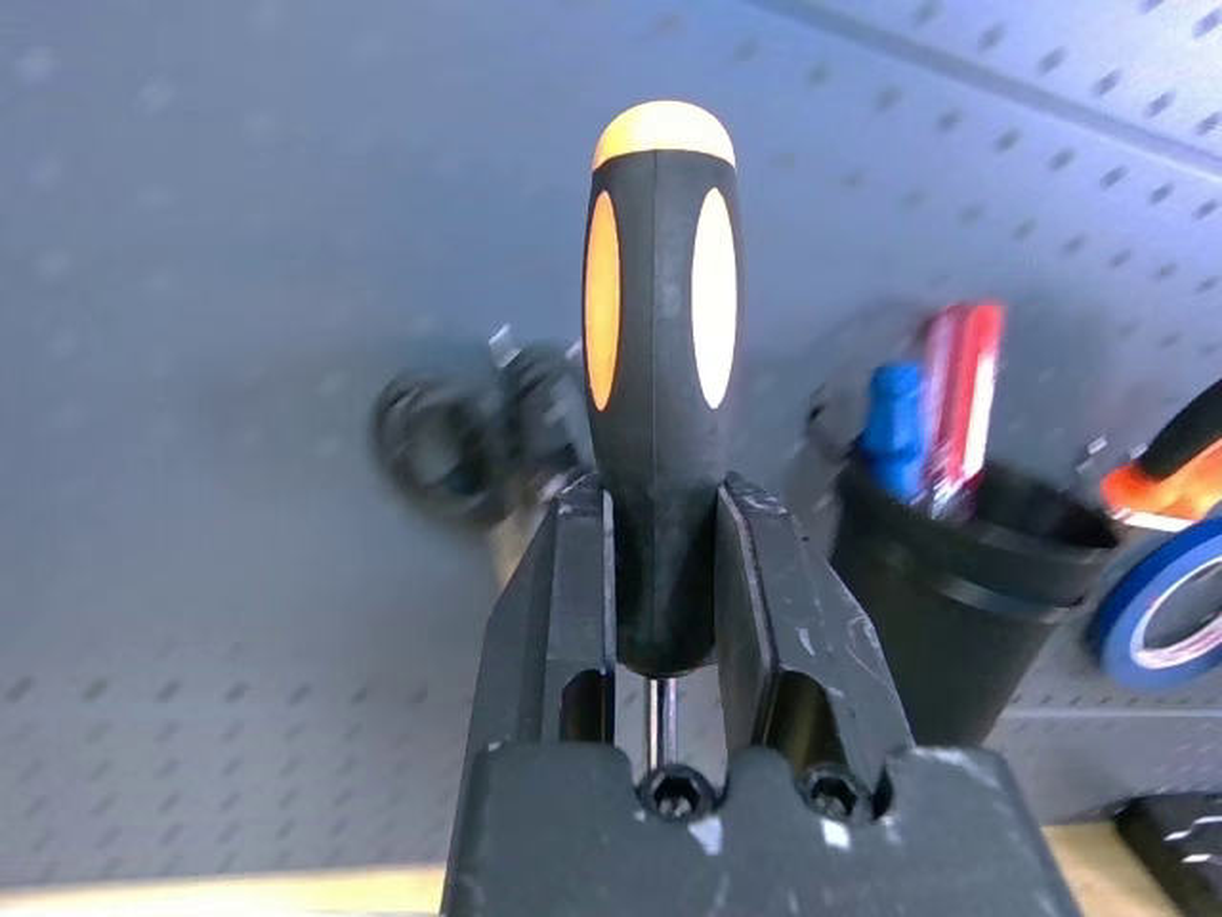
the black-and-orange screwdriver handle at (663, 262) end-to-end length:
85 millimetres
the black-and-orange screwdriver handle at (663, 262) measured width:
21 millimetres
the black-and-orange screwdriver handle at (663, 262) range from camera:
106 millimetres
